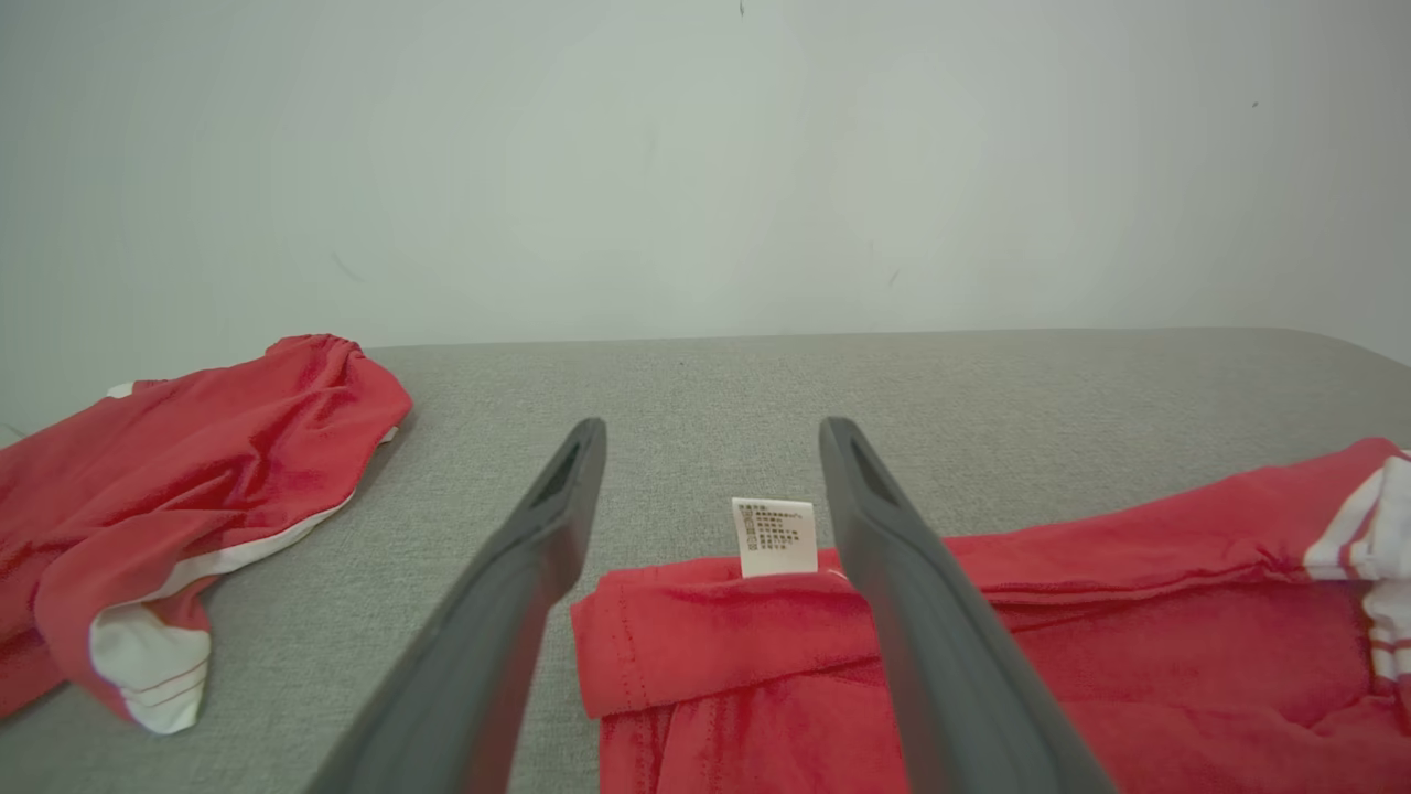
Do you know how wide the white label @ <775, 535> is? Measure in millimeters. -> Close to 25 mm.
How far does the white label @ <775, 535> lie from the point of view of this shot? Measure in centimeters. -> Somewhere near 17.4 cm.
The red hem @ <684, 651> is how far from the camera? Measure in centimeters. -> I'd say 16.5 cm.
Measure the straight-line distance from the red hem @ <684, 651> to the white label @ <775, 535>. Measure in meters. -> Estimated: 0.045 m.
